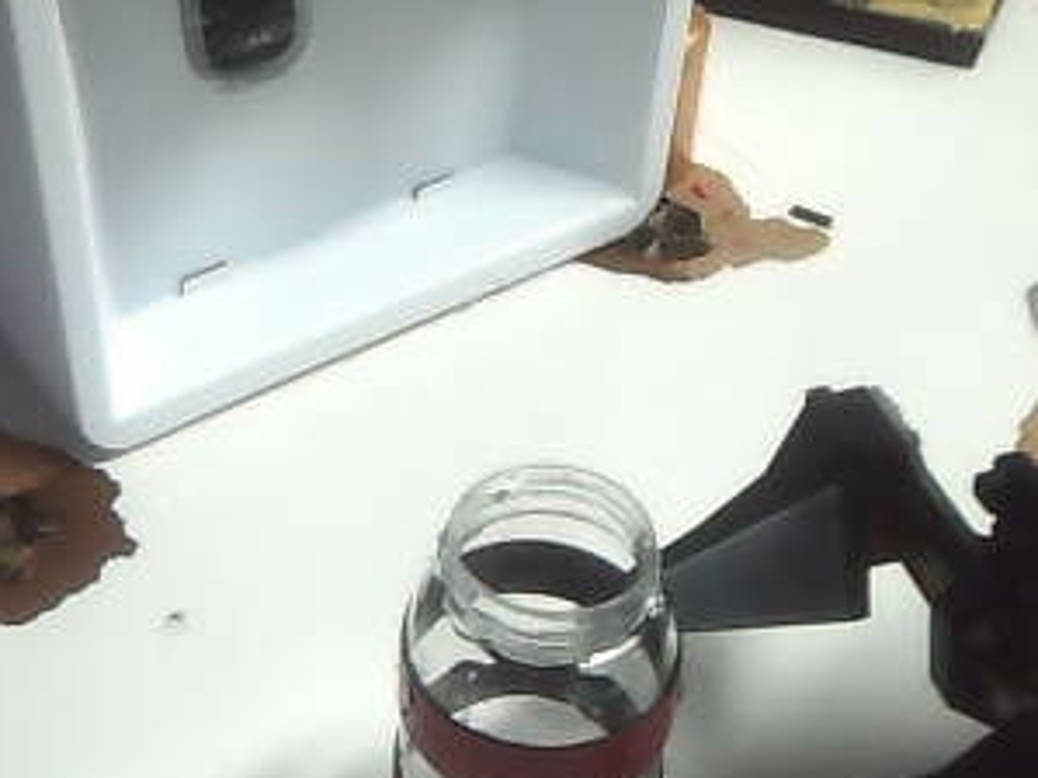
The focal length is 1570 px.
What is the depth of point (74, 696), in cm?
47.4
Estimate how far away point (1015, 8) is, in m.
0.72
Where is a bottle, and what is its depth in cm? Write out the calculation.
Pixel: (543, 633)
Endpoints: (402, 705), (669, 722)
Size in pixels = sqrt((669 - 402)^2 + (722 - 705)^2) = 268 px
Actual size: about 5.8 cm
Distance from the camera = focal length * actual size / size in pixels = 1570 * 5.8 / 268 = 34.0 cm
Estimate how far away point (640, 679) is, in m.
0.34
